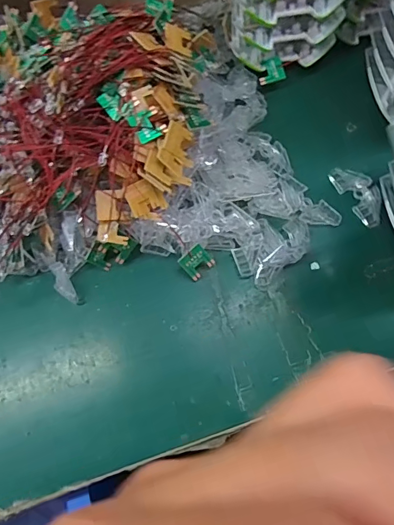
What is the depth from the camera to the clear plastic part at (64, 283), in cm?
35.9
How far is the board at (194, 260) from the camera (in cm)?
36.7
